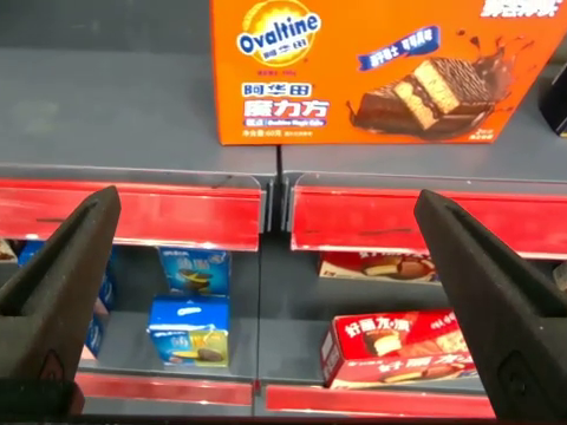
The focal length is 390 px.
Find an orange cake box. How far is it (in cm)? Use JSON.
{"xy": [382, 71], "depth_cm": 20.7}
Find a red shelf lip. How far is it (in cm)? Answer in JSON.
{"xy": [175, 214], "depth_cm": 23.4}
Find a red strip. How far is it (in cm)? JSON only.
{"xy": [287, 397], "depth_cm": 54.8}
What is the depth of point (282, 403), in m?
0.55
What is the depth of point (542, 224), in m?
0.23
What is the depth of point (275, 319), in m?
0.59
